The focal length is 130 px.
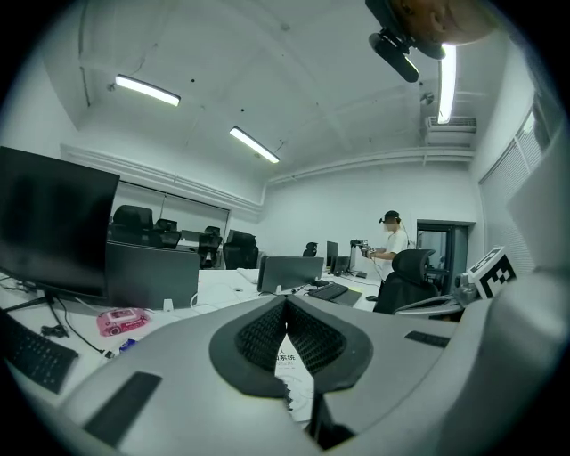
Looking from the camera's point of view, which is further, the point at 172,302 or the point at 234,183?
the point at 234,183

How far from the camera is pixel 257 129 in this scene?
2.493 m

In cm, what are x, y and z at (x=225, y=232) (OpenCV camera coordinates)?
(-172.1, 10.4, 375.9)

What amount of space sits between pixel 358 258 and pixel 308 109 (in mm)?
2870

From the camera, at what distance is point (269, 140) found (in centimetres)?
279.0

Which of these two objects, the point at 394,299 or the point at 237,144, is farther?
the point at 237,144

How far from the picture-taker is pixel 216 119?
2163mm

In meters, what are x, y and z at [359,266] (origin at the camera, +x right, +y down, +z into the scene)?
(1.355, 0.678, 2.204)

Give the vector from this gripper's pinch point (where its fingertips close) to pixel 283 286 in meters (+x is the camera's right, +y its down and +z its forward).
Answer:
(-0.013, 0.352, 0.800)

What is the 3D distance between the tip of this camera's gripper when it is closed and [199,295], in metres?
0.745

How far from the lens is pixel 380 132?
197.6 centimetres

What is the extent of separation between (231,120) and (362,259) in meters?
3.777

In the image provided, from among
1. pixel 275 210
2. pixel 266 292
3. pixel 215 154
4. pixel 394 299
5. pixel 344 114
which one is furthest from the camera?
pixel 275 210

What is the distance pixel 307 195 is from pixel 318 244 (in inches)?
49.82

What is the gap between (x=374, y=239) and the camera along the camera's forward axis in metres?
2.185

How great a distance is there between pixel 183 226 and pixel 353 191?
4112 millimetres

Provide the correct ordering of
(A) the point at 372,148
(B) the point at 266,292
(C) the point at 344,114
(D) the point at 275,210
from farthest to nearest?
(D) the point at 275,210 > (A) the point at 372,148 > (C) the point at 344,114 > (B) the point at 266,292

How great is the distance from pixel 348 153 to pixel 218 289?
343.3 centimetres

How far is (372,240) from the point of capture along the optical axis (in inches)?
86.58

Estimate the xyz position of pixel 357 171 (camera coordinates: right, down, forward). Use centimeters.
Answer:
(159.1, -126.4, 258.4)

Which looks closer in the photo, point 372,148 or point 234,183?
point 372,148

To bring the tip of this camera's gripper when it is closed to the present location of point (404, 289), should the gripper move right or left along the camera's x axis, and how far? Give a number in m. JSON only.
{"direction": "right", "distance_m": 0.599}

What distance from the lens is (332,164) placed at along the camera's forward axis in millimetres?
2640

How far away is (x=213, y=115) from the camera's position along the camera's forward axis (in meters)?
2.047

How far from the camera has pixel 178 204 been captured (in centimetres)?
285.8

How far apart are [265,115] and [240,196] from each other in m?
2.002

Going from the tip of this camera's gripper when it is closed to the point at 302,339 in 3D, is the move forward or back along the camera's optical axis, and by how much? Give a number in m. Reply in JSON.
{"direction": "back", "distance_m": 0.027}
